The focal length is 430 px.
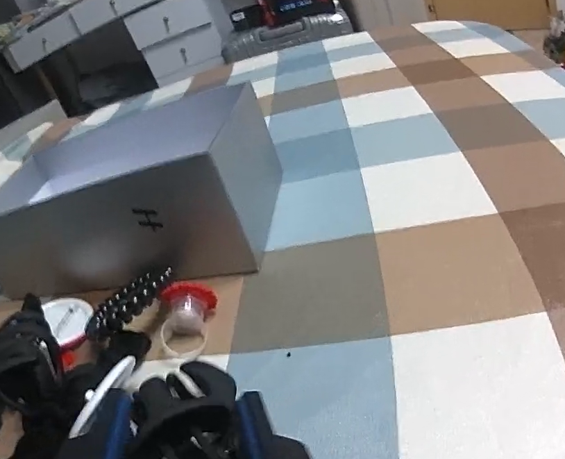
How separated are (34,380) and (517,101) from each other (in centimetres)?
34.5

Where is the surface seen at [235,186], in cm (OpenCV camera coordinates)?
(-2.0, -1.9, 18.8)

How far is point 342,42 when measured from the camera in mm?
524

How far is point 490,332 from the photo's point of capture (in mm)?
141

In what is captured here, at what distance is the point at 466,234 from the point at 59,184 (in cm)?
28.4

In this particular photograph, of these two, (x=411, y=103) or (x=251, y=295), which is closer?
(x=251, y=295)

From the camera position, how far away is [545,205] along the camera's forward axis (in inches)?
7.32

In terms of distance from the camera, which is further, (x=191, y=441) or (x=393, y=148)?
(x=393, y=148)

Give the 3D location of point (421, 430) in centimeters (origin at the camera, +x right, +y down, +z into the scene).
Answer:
(4.7, 6.0, 11.9)

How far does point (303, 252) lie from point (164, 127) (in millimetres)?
129

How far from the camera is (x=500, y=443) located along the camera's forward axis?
10.7 cm

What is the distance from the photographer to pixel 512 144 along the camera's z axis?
23.5cm

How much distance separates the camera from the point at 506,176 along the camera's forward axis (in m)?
0.212

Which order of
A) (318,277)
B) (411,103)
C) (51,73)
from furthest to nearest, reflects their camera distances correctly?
1. (51,73)
2. (411,103)
3. (318,277)

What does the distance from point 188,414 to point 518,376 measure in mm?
109

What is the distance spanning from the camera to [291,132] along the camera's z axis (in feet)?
1.074

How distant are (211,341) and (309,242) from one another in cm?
6.9

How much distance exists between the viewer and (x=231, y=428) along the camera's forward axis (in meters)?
0.115

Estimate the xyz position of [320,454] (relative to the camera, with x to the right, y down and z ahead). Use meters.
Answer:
(0.015, 0.069, 0.121)

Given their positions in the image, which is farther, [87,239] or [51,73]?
[51,73]

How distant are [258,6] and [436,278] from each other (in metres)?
1.573

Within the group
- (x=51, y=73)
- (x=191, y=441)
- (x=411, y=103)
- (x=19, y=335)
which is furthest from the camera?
(x=51, y=73)

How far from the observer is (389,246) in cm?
19.3
